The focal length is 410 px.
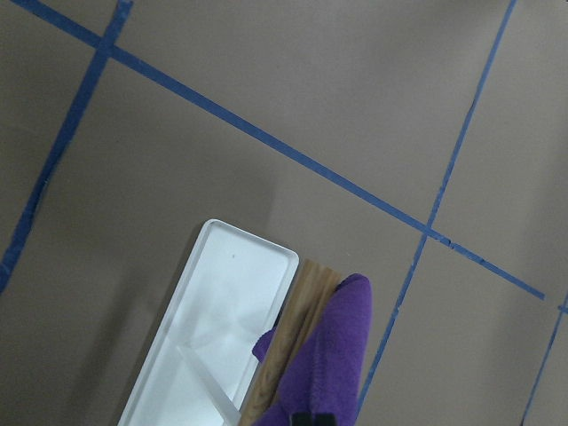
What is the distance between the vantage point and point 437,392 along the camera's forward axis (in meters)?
0.580

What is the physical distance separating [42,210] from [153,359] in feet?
0.514

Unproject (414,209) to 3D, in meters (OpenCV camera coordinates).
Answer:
(0.159, -0.007, 0.504)

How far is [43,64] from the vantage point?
296 millimetres

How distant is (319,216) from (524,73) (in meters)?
0.383

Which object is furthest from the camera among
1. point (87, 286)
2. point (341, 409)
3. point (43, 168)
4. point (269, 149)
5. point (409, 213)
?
point (409, 213)

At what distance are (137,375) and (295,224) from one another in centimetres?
20.1

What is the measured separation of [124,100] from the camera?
326 mm

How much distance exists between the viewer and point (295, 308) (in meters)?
0.262

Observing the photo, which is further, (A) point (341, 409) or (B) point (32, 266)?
(B) point (32, 266)

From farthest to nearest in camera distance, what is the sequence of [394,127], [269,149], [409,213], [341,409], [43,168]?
[409,213], [394,127], [269,149], [43,168], [341,409]

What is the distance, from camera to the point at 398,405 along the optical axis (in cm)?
54.1

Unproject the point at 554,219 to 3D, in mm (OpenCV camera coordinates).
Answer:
(436, 7, 665)

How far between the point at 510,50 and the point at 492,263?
0.295 metres

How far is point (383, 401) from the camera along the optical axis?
52.7cm

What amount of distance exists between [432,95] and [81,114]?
381 mm

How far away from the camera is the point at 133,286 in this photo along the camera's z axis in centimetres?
35.0

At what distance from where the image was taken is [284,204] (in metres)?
0.412

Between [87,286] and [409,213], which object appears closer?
[87,286]

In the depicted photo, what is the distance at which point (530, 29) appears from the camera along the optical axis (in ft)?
1.850

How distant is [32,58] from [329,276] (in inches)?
10.18

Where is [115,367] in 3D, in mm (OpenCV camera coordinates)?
(-144, 130, 353)

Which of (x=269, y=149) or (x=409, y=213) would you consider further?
(x=409, y=213)
